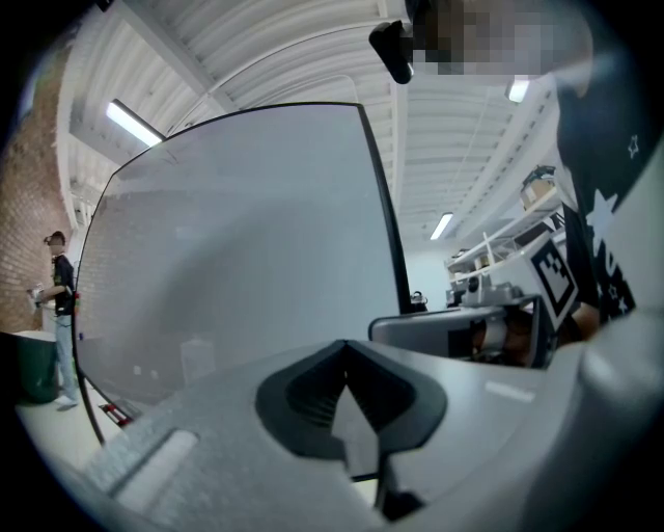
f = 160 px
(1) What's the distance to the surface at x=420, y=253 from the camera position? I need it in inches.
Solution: Approximately 142.3 in.
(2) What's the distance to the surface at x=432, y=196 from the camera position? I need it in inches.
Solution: Approximately 88.4 in.
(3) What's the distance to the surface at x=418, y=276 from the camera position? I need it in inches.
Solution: Approximately 136.6 in.
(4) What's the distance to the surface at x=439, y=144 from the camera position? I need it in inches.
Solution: Approximately 52.0 in.
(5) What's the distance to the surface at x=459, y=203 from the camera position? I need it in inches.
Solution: Approximately 92.1 in.
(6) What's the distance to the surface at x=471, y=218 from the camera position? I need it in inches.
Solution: Approximately 105.0 in.
